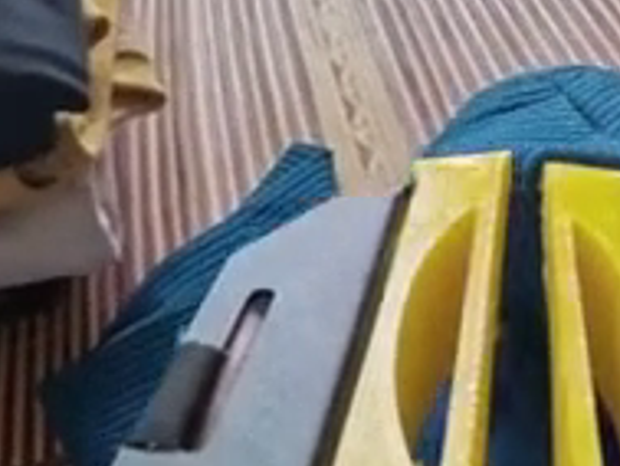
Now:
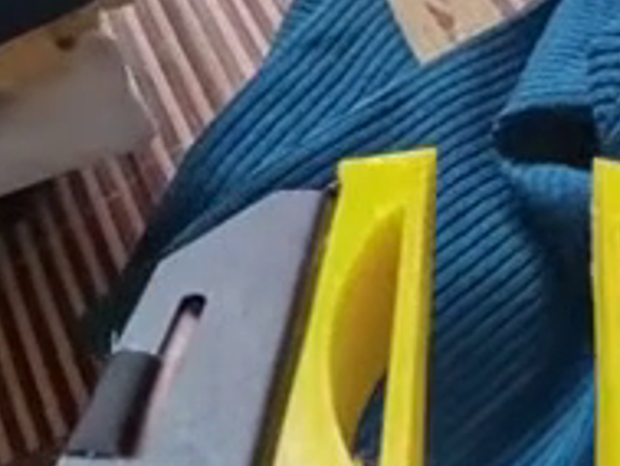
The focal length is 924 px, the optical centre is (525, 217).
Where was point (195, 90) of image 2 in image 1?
[178, 228]
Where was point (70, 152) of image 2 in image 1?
[54, 263]
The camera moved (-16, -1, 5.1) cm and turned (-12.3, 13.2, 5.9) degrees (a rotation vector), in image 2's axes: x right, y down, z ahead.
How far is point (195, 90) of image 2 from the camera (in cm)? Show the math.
In image 1: (178, 228)
Lens distortion: too large to triangulate
Depth by eye ~ 37.2 cm
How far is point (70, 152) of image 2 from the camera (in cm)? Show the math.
In image 1: (54, 263)
Lens distortion: too large to triangulate
Depth by eye ~ 30.0 cm
